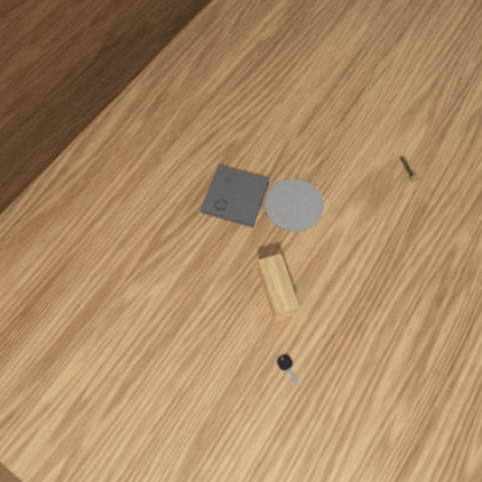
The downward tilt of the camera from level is 66 deg.
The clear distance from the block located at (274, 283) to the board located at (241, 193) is 3 inches.
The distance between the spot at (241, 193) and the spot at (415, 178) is 12 inches.
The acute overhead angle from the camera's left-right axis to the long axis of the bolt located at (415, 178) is 71 deg.
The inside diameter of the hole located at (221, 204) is 1 inch.
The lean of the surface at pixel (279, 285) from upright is 90 deg.
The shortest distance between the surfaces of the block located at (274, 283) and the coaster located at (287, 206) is 3 inches.
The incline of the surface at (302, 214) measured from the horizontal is 0 deg.
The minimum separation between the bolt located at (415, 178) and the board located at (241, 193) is 10 inches.
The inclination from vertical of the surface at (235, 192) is 90 deg.
